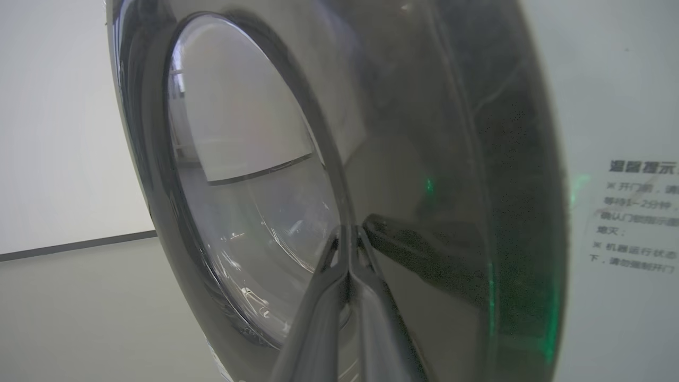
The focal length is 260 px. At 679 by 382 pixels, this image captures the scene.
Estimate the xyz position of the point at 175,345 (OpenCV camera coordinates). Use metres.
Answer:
(-0.437, 0.409, 0.664)

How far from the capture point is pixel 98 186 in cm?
105.1

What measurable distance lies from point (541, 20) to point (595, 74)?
2.8 cm

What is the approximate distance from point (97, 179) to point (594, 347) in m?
1.47

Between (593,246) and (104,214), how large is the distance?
4.910ft

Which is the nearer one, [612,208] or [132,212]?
[612,208]

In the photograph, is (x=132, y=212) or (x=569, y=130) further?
(x=132, y=212)

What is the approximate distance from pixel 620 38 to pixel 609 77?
0.043 ft

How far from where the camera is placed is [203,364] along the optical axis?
1.946ft

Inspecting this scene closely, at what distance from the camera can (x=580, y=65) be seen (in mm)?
91

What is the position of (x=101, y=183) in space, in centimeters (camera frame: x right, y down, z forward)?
(-100.8, -3.1, 104.9)

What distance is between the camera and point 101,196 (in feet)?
3.48

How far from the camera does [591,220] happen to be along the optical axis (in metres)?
0.10

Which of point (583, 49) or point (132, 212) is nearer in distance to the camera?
point (583, 49)

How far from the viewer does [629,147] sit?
0.09 m

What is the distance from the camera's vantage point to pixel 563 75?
3.74 inches

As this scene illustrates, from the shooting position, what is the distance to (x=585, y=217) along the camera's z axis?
10.2cm

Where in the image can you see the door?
(451, 159)
